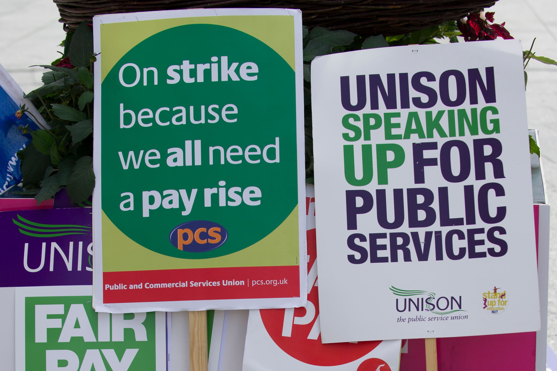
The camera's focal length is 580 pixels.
(1) For a 0.2 m opening, is the white unison placard narrow enough? True or false?
Solution: False
(2) Need depth of the white unison placard from the camera. (in meters) Reply in plain English.
Solution: Roughly 1.172 m.
